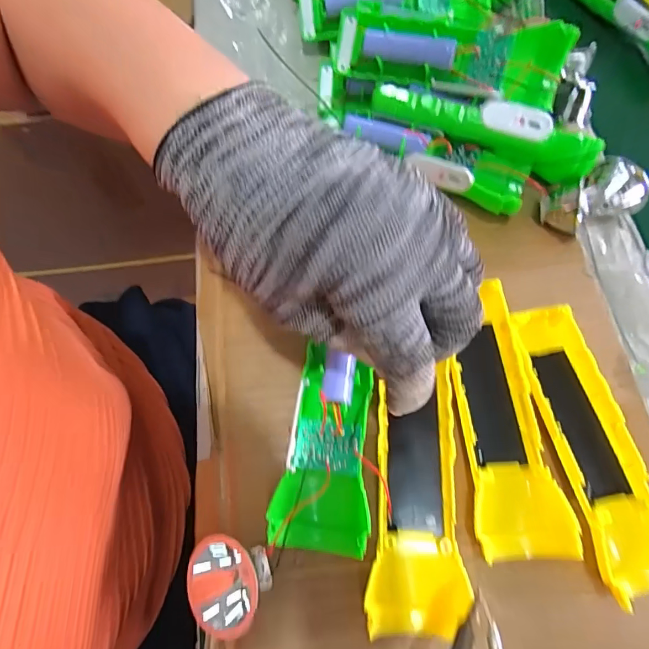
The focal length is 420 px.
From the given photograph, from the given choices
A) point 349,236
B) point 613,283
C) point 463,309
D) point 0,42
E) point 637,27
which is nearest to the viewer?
point 349,236

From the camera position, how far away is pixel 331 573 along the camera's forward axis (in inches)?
9.10

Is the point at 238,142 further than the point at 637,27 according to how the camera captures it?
No

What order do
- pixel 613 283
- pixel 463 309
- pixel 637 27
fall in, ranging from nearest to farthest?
pixel 463 309 → pixel 613 283 → pixel 637 27

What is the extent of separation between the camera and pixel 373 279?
140 mm

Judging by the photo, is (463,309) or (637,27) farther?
(637,27)

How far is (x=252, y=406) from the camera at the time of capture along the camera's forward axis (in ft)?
0.88

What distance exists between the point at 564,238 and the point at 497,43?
0.14m

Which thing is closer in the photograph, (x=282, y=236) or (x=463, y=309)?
(x=282, y=236)

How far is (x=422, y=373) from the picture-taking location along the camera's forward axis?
165 millimetres

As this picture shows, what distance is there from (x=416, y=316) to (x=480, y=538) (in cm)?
13.9

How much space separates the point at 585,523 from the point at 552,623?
55 mm

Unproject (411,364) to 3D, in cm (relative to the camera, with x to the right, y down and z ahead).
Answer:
(3.3, 1.5, 15.8)

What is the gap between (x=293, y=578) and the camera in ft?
0.75

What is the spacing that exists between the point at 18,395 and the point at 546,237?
1.114 feet

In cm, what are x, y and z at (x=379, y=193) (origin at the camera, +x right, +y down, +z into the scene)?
(1.8, -4.4, 14.1)

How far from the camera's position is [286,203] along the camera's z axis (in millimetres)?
141

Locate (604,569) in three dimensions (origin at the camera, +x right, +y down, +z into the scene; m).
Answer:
(0.144, 0.126, 0.217)

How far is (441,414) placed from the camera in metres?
0.25

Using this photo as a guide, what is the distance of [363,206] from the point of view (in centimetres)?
13.9

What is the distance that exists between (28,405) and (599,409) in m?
0.30

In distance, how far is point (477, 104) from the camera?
302mm

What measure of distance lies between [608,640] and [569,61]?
1.292 ft
